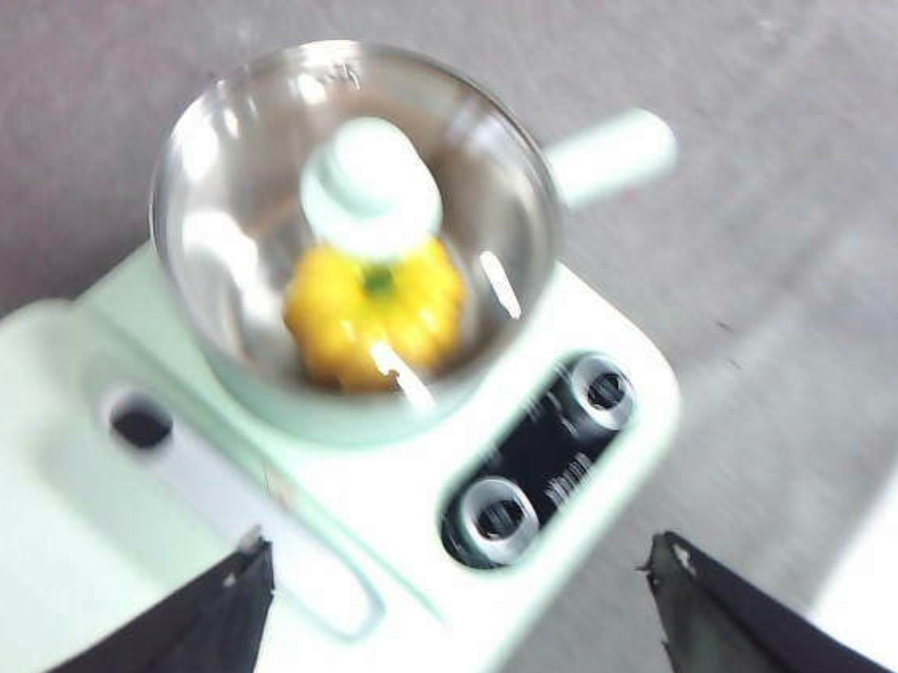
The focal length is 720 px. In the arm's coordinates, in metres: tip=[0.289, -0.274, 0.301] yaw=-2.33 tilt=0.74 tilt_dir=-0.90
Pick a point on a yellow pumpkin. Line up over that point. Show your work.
Yellow pumpkin: pixel (353, 312)
Going straight down, the gripper lands at: (411, 622)
Offset right in the image ≈ -0.029 m
Offset up in the image ≈ 0.122 m
Image right, in the arm's axes = (cos(yaw), sin(yaw)) = (cos(-2.33), sin(-2.33)) = (-0.688, -0.725)
Image up, in the arm's axes = (-sin(yaw), cos(yaw)) = (0.725, -0.688)
Move = offset right · image right + offset up · image up = -0.029 · (-0.688, -0.725) + 0.122 · (0.725, -0.688) = (0.108, -0.063) m
New position = tip + move = (0.289, -0.274) + (0.108, -0.063) = (0.397, -0.337) m
Length of the move = √(0.108² + (-0.063)²) = 0.125 m
Lined up before the move (within 0.02 m)? 0.125 ≥ 0.02, so no
